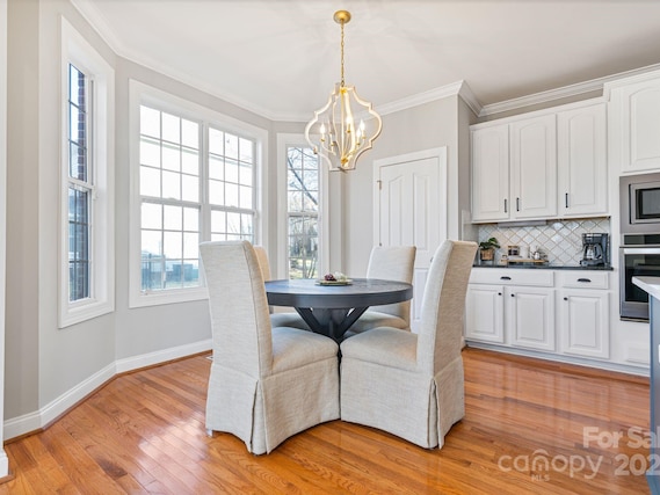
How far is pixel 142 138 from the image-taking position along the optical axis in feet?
11.0

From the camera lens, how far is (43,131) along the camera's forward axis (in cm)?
221

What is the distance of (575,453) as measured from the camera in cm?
187

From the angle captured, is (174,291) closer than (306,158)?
Yes

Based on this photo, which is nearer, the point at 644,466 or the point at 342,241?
the point at 644,466

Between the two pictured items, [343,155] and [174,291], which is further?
[174,291]

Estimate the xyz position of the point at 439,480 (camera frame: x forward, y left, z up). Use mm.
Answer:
(1650, -480, -1025)

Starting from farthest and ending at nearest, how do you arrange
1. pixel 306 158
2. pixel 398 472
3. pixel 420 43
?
1. pixel 306 158
2. pixel 420 43
3. pixel 398 472

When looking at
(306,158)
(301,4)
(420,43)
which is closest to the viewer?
(301,4)

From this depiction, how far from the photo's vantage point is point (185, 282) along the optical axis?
3701 mm

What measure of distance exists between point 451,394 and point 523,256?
2508mm

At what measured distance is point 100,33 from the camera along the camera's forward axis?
2.81 meters

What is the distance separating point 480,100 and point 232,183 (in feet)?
9.48

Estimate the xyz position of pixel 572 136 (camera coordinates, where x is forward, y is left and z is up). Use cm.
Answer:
(351, -228, 105)

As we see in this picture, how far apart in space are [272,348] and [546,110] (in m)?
3.50

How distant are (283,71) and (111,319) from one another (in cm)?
264

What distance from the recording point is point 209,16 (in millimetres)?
2702

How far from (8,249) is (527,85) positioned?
4404mm

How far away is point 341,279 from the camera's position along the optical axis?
2531mm

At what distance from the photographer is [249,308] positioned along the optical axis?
1880 millimetres

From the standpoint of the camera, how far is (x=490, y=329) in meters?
3.73

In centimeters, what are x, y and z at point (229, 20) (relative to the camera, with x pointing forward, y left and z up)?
(274, 73, 166)

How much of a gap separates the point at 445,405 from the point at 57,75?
2987 mm
